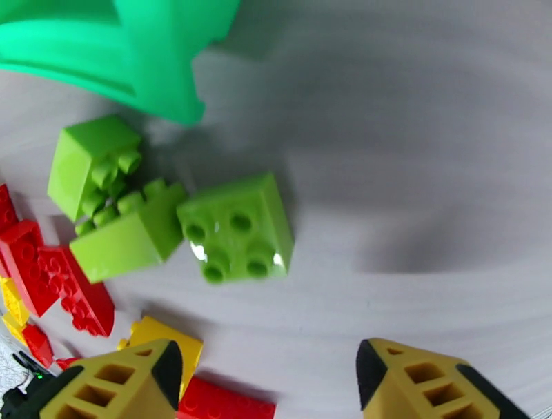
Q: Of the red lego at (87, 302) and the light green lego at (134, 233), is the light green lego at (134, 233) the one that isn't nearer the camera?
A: no
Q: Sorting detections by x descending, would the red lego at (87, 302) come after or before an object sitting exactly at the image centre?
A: after
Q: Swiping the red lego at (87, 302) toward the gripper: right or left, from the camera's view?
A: right
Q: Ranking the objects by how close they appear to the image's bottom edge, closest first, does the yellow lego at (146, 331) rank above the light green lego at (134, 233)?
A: yes
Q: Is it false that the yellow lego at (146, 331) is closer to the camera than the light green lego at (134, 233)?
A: yes
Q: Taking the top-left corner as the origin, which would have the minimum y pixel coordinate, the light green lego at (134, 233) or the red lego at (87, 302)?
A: the light green lego
